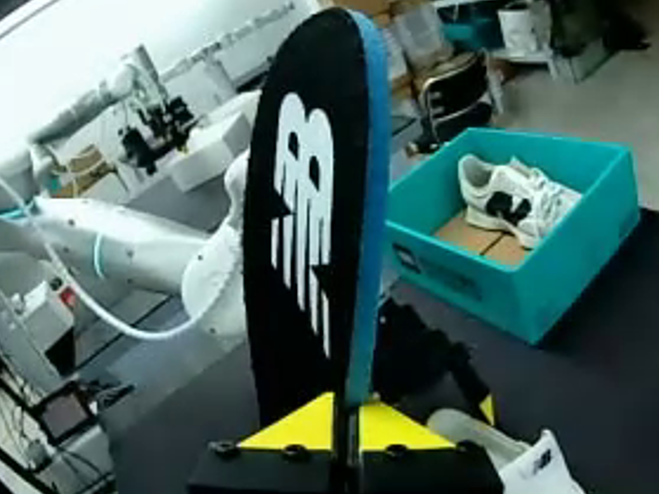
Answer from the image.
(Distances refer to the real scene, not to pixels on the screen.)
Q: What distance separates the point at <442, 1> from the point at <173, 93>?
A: I get 2.37 m.
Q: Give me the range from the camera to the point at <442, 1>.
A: About 3.68 m.
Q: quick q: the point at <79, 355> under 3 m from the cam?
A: Yes
